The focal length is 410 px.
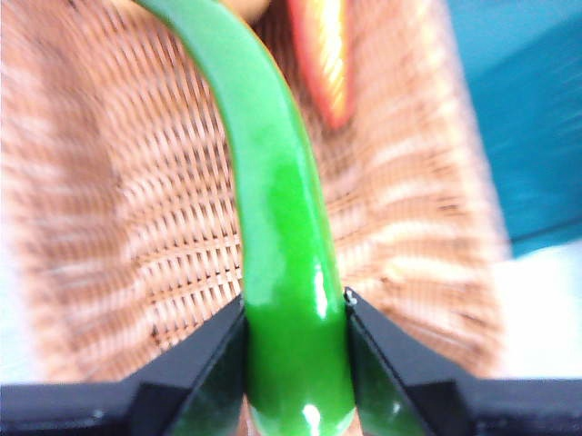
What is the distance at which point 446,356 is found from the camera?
0.307ft

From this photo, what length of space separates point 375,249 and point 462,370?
0.152 metres

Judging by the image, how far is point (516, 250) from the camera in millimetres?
253

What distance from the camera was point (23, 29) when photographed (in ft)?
0.616

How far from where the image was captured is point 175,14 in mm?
118

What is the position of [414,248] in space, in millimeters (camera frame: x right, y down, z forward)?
(61, 15, 215)

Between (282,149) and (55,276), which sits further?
(55,276)

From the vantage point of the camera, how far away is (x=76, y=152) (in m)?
0.202

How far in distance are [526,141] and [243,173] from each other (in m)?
0.220

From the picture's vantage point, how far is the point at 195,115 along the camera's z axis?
23.3 cm

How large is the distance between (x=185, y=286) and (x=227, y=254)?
0.095ft

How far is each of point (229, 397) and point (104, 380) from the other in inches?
1.08

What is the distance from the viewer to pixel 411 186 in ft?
0.679

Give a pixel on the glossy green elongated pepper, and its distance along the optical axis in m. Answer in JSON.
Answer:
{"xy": [286, 272], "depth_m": 0.098}

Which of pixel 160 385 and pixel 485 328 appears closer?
pixel 160 385

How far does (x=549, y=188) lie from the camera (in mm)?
257

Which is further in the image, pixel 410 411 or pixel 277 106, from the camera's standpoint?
pixel 277 106

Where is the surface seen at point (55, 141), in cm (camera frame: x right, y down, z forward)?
(-11.2, -3.6, 19.1)
